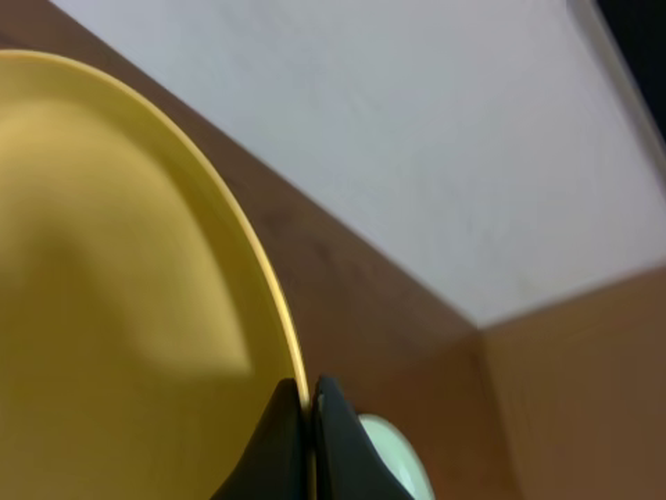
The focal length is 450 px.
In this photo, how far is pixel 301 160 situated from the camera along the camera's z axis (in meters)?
0.585

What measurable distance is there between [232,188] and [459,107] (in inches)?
11.02

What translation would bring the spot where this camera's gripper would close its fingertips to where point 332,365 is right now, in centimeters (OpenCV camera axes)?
(0.6, 9.5, 41.2)

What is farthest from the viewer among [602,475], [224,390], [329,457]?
[602,475]

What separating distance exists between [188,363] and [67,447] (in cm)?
5.0

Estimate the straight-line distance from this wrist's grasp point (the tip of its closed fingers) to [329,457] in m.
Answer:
0.032

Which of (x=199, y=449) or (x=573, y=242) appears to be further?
(x=573, y=242)

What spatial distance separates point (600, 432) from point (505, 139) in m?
0.466

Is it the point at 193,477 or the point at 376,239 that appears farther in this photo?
the point at 376,239

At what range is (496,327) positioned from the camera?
0.883 m

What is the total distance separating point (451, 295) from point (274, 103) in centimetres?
48.8

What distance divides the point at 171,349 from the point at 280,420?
0.057 meters

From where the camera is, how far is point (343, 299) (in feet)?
1.930

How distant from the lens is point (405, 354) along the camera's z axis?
646 mm

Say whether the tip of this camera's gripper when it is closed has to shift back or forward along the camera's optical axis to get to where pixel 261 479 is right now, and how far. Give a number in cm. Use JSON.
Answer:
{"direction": "back", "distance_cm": 3.4}

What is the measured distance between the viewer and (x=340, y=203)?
25.48 inches

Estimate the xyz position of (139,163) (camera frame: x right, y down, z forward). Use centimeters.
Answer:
(-5.3, -2.4, 11.8)

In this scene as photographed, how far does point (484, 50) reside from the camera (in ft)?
1.585

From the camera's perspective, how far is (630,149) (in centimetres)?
59.0

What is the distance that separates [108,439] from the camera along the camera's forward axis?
125mm

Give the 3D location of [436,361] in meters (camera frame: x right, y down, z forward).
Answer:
(0.158, 0.172, 0.709)

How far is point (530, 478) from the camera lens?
2.384 feet

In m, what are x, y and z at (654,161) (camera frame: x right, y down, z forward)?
(0.408, -0.113, 0.605)

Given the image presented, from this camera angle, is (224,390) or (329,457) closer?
(329,457)

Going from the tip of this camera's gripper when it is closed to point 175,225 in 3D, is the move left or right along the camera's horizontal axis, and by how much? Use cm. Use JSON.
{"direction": "left", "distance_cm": 3.4}

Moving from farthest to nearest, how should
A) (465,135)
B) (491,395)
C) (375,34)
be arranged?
(491,395) → (465,135) → (375,34)
